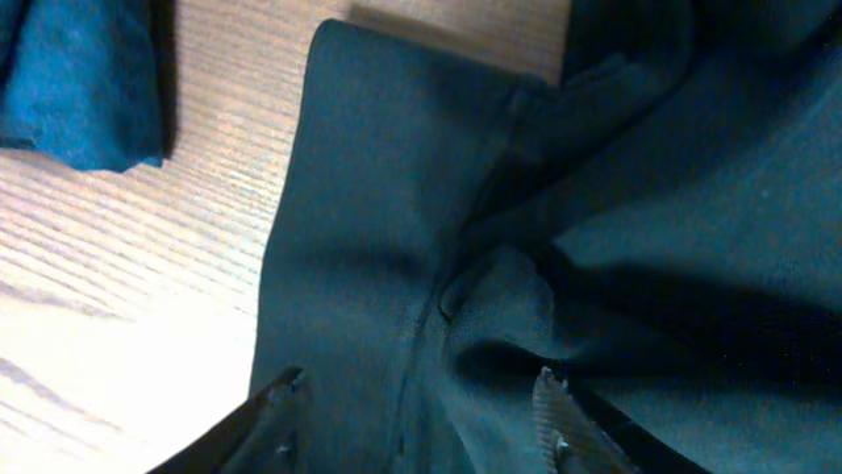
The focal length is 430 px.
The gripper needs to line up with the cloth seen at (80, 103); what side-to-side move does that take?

To be in line with the cloth seen at (80, 103), the fingertips should slide 0.104 m to the left.

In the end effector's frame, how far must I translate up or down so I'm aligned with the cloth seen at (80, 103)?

For the arm to point straight at the cloth seen at (80, 103), its up/down shift in the end effector's frame is 0.052 m up.

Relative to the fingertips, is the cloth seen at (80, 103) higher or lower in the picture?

In the picture, the cloth seen at (80, 103) appears higher than the fingertips.

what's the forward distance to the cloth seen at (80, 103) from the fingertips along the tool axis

In the pointing direction, the distance still to close between the jaws and the cloth seen at (80, 103) is 0.063 m.

